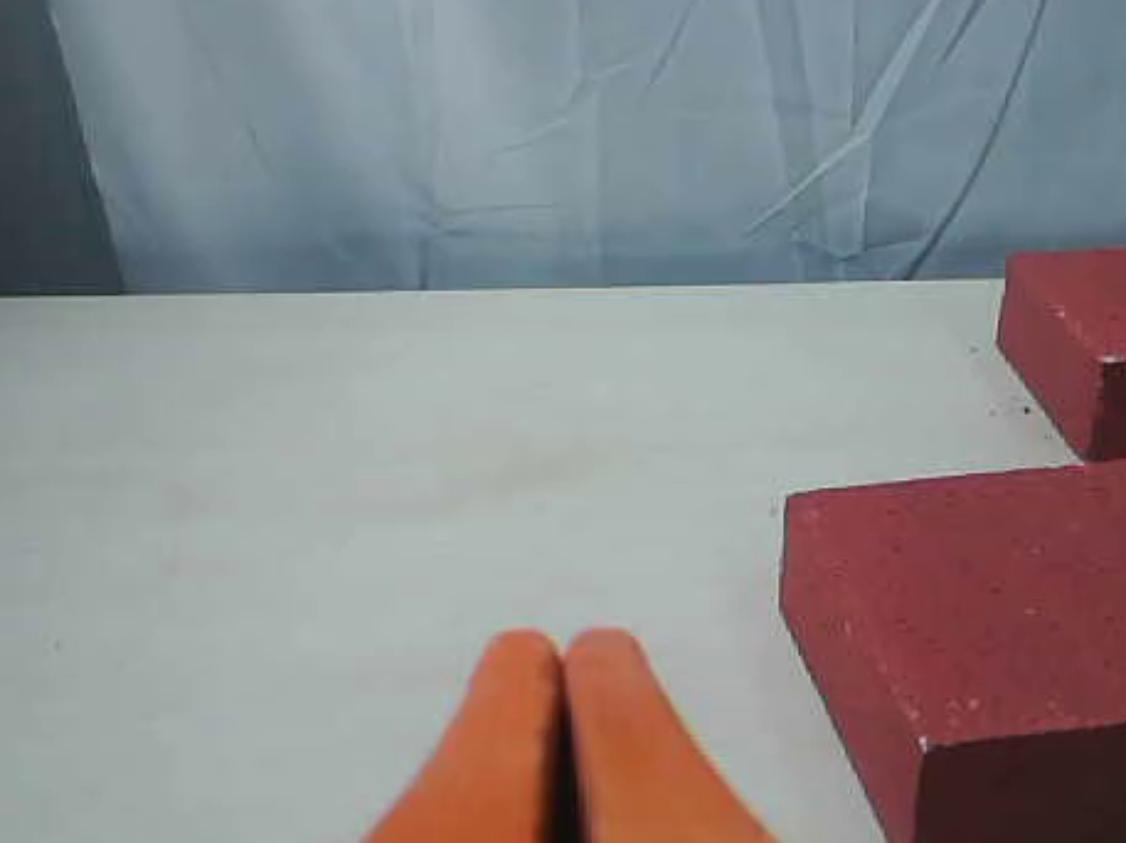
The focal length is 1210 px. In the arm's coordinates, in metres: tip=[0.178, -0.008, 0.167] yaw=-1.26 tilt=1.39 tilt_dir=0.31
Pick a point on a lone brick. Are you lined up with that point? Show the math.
Lone brick: pixel (1070, 634)
Spot straight below the gripper: below the picture
Gap right in the picture ≈ 0.143 m
Gap up in the picture ≈ 0.171 m
Picture right, in the arm's axes = (cos(yaw), sin(yaw)) = (cos(-1.26), sin(-1.26)) = (0.306, -0.952)
Picture up, in the arm's axes = (-sin(yaw), cos(yaw)) = (0.952, 0.306)
Move = gap right × picture right + gap up × picture up = 0.143 × (0.306, -0.952) + 0.171 × (0.952, 0.306) = (0.207, -0.084) m
Goal = tip + move = (0.178, -0.008) + (0.207, -0.084) = (0.385, -0.092) m
Distance to move = √(0.207² + (-0.084)²) = 0.223 m
Lined up (within 0.02 m)? 0.223 ≥ 0.02, so no
